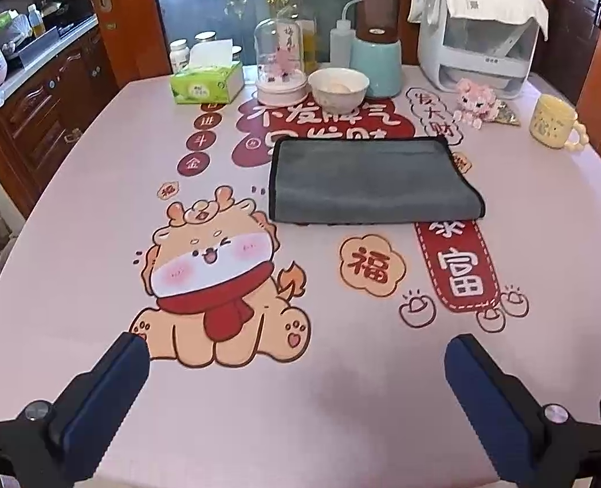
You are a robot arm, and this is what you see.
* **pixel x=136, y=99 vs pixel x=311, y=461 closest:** pixel x=311, y=461
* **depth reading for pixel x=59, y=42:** 128.3 cm
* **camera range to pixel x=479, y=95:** 56.6 cm
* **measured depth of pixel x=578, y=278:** 38.5 cm
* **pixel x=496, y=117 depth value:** 61.7 cm
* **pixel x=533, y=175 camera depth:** 51.9 cm
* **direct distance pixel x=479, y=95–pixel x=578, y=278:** 38.2 cm
